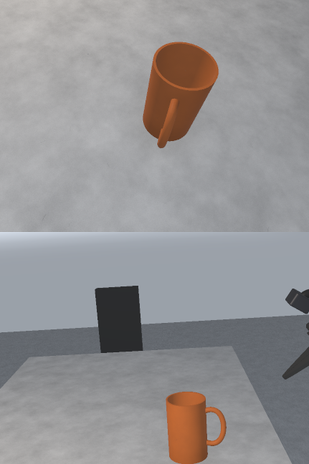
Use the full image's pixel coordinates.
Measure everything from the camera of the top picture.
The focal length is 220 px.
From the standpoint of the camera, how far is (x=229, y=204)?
284 mm

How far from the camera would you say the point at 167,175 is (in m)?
0.294

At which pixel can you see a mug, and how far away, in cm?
[161, 93], 24.5 cm

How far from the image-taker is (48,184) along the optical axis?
10.49 inches

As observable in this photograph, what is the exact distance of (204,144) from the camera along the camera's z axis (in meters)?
0.327

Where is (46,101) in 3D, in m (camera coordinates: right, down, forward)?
(-0.159, -0.021, 0.329)

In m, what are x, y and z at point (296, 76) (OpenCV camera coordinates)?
(0.276, -0.077, 0.439)

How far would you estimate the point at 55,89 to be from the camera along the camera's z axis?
34.2 centimetres

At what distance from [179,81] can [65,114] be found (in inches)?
6.68

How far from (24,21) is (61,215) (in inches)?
14.07

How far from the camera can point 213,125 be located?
0.348 meters

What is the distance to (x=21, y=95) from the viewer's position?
0.328 m

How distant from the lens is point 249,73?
425mm
